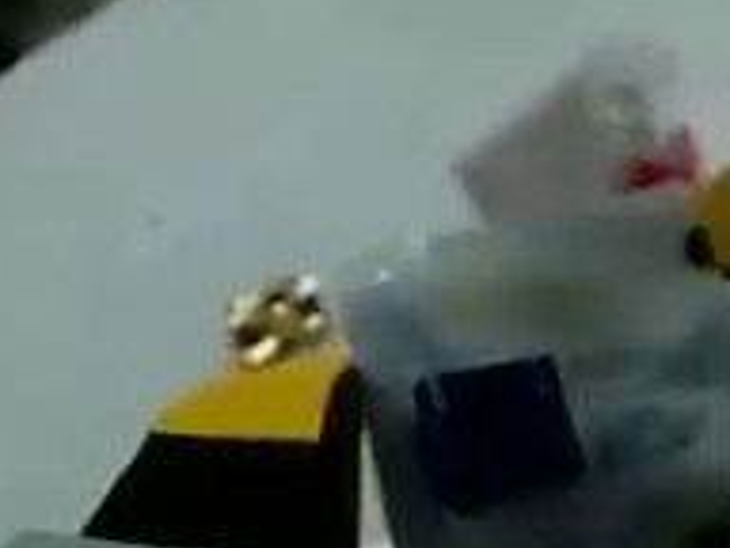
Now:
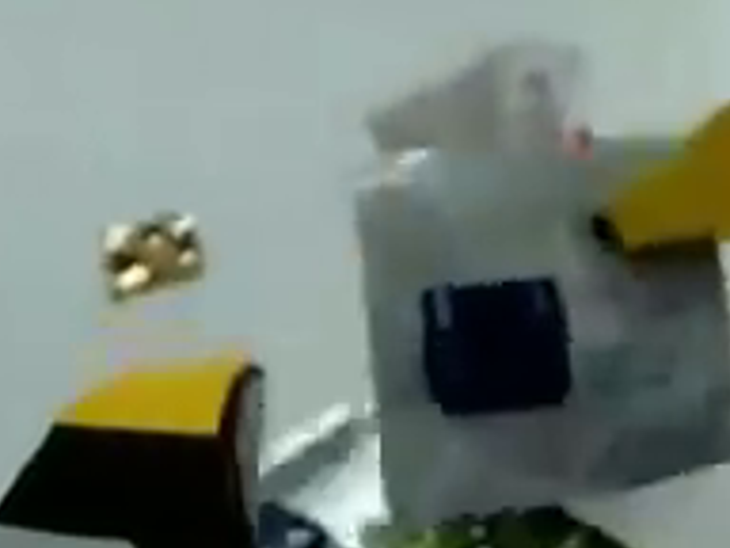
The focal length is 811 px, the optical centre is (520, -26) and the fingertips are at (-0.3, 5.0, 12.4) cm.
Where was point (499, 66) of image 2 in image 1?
[585, 84]
